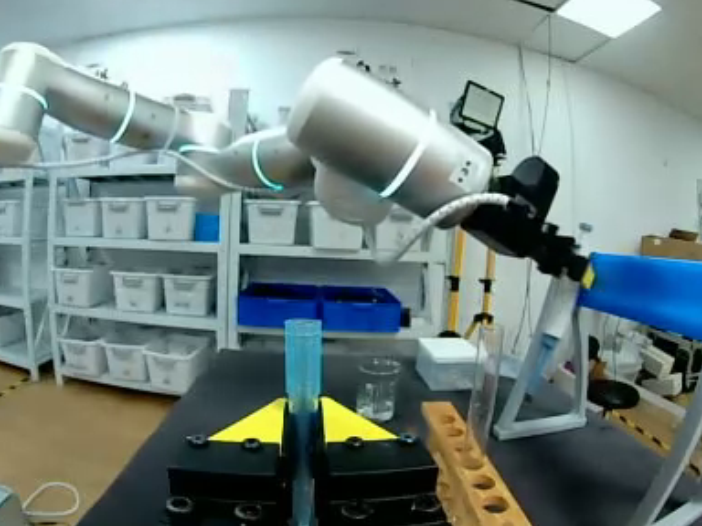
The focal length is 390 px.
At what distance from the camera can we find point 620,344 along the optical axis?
2517mm

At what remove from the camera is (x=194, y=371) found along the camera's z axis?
1.981 meters

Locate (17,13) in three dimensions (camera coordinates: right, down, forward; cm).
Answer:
(-236.7, -187.7, 155.2)

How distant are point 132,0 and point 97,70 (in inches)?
26.48

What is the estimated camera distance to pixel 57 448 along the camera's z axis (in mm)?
1246

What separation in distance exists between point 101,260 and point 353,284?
1779mm

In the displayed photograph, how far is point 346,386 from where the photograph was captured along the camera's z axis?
0.674 m

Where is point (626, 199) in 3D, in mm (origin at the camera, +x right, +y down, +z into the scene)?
(2420, -534, 2707)

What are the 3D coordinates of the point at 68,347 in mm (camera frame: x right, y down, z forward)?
(-1701, 529, 1850)

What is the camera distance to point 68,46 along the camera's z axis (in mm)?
2186

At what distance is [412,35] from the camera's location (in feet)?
8.040

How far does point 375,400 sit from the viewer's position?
0.532 metres

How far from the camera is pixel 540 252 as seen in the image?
0.380 meters

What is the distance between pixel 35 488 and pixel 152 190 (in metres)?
1.953

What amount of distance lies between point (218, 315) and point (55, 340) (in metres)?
1.154

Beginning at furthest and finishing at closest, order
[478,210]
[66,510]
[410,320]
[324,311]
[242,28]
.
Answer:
[242,28] > [410,320] > [324,311] > [66,510] > [478,210]

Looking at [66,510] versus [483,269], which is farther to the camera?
[483,269]

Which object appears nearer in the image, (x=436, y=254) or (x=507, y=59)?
(x=436, y=254)

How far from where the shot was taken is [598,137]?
2.653m

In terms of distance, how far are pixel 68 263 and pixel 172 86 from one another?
1511 mm

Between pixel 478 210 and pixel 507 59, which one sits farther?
pixel 507 59

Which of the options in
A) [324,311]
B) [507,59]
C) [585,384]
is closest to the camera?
[585,384]

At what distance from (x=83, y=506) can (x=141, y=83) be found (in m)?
2.673
